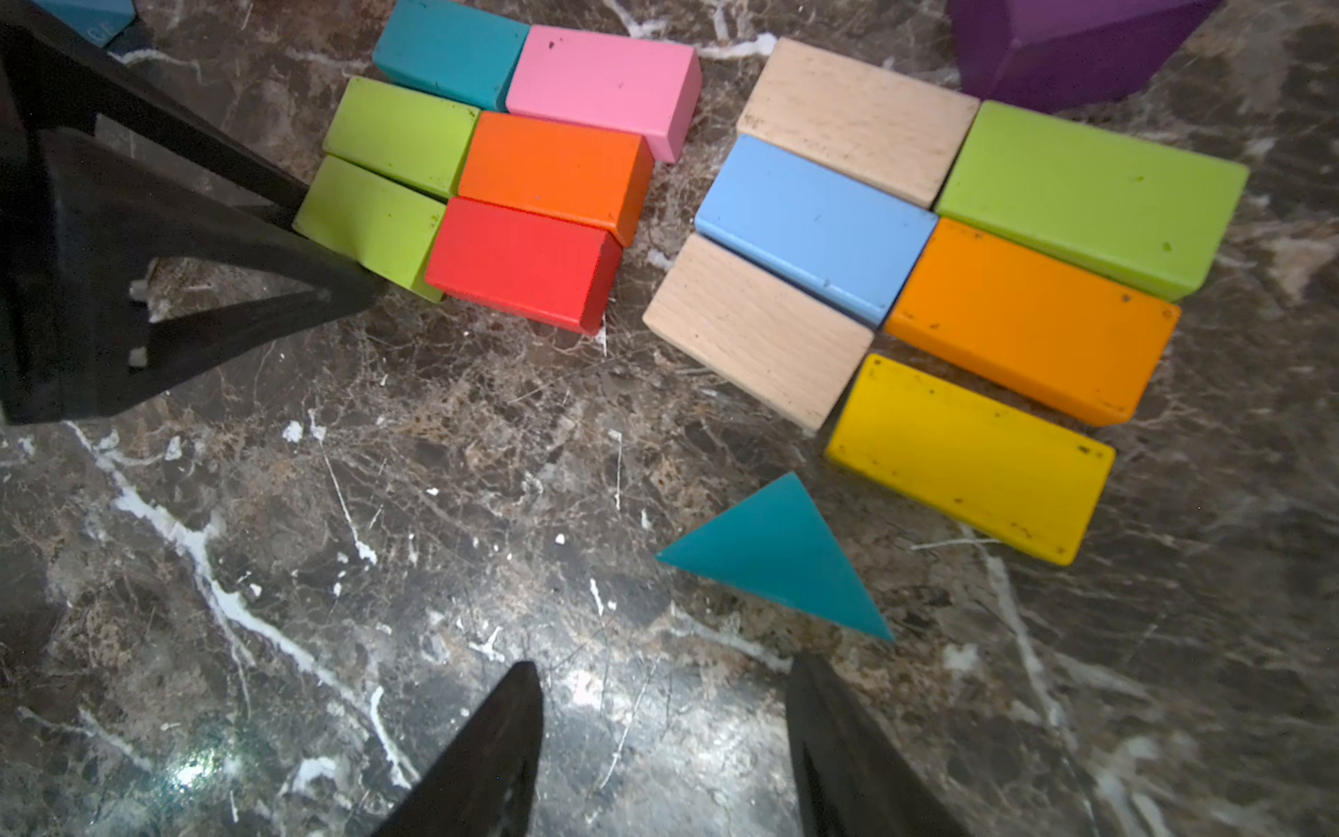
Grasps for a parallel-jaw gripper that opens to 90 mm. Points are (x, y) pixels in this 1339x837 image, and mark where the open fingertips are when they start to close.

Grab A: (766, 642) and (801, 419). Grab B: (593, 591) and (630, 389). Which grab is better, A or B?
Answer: A

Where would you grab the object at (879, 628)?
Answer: [[761, 622], [805, 435]]

